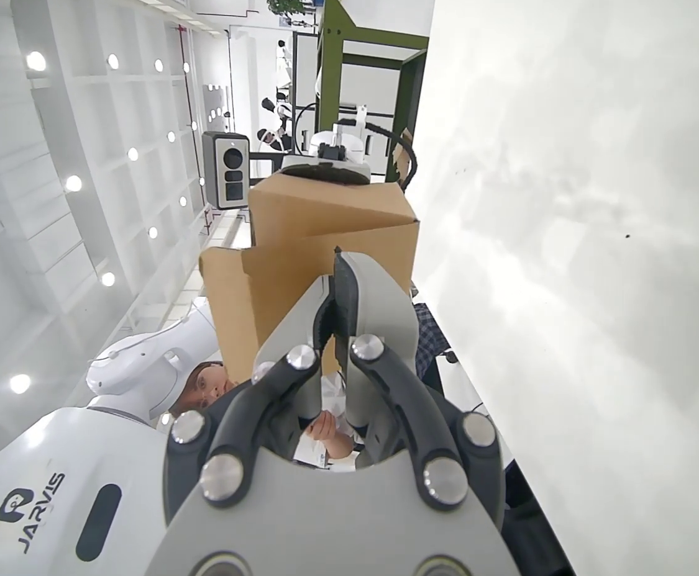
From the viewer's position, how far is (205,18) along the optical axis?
5.127 m

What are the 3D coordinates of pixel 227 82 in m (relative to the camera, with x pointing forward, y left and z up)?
(5.728, 2.541, 4.227)

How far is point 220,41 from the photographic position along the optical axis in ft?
17.685

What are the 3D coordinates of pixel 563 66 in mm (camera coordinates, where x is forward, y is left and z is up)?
(234, -188, 194)

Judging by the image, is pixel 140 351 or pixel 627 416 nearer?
pixel 627 416

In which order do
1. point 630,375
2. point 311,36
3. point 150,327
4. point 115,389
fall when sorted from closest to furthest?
point 630,375
point 115,389
point 311,36
point 150,327

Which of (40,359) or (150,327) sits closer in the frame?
(40,359)

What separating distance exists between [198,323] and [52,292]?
4459mm

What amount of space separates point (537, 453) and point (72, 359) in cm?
523.9

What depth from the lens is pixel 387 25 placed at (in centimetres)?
215.6

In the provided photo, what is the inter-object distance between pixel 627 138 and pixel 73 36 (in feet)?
19.021

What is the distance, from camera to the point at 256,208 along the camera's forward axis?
0.140 metres

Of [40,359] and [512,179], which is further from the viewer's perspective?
[40,359]

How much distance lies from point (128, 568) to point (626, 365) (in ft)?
1.546

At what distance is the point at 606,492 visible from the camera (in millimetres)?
221

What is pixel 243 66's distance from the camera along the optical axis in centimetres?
548.0

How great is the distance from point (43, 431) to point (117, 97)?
5863 mm

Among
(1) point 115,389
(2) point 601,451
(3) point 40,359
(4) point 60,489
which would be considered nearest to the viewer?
(2) point 601,451

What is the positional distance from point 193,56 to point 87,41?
2477 millimetres

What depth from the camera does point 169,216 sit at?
18.888ft

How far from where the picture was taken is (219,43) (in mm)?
5411

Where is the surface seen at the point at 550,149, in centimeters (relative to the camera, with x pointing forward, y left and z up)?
(25.9, -18.6, 12.8)

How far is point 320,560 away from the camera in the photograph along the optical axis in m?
0.047
